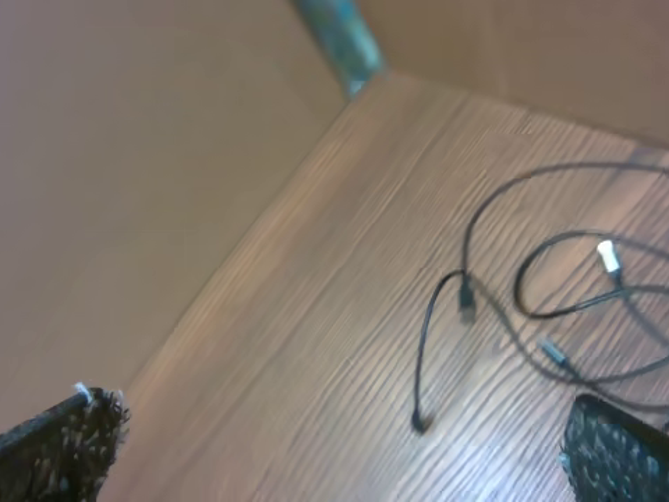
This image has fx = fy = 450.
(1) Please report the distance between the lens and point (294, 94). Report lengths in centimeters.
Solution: Estimated at 60.9 cm.
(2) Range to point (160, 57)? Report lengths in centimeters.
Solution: Roughly 47.9 cm from the viewpoint.
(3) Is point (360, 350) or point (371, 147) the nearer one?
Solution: Point (360, 350).
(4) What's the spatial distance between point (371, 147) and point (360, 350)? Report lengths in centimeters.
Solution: roughly 28.6 cm
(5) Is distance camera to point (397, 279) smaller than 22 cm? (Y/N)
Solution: N
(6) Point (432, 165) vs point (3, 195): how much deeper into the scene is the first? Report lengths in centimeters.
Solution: Looks like 13.0 cm.
